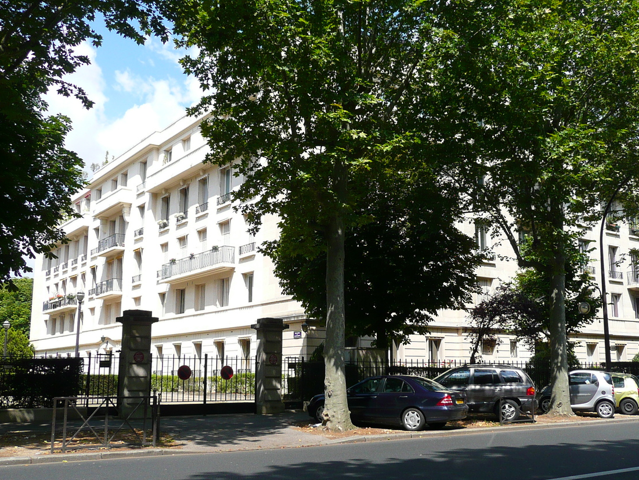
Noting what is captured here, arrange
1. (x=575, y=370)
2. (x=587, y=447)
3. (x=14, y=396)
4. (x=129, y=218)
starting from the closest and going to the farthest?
(x=587, y=447) → (x=14, y=396) → (x=575, y=370) → (x=129, y=218)

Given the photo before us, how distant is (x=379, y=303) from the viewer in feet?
75.9

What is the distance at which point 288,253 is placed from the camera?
17.7 meters

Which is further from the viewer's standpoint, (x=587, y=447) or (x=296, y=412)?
(x=296, y=412)

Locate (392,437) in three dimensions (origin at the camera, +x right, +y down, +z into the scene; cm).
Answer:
(170, 462, 1523)

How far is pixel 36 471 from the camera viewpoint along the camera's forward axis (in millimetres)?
10246

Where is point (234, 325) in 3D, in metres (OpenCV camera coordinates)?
(-4.50, 4.50, 34.95)

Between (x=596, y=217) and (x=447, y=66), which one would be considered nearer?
(x=447, y=66)

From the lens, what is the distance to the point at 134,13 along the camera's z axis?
1372 cm

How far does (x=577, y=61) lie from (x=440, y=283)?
8.65 meters

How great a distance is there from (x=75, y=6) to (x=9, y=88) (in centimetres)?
244

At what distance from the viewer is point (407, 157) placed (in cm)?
1876

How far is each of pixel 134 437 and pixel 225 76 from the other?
27.9 ft

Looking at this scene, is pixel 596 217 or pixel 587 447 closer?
pixel 587 447

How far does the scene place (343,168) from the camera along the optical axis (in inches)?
649

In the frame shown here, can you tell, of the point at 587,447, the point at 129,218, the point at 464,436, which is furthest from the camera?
the point at 129,218

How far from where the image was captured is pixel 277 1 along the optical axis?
1416cm

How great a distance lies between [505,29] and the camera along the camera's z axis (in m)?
15.7

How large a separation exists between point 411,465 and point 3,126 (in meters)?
13.3

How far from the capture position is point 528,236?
22.1 m

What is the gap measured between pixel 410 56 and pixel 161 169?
94.7ft

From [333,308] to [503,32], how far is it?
797cm

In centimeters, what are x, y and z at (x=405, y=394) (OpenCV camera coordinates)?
(221, 397, 1671)
